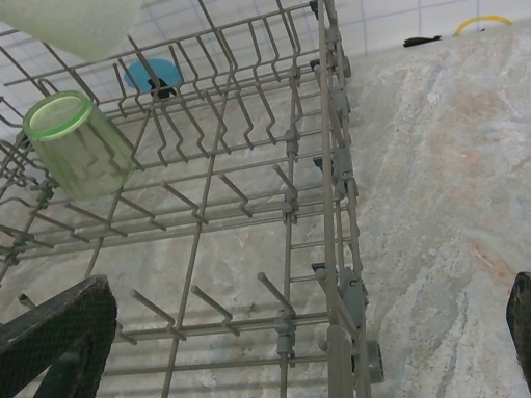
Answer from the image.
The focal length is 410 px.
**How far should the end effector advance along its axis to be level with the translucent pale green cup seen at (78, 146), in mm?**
272 mm

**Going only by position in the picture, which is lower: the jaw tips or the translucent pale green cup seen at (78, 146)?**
the jaw tips

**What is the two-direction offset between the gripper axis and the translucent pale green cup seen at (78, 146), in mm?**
left by 217 mm, then down by 92 mm

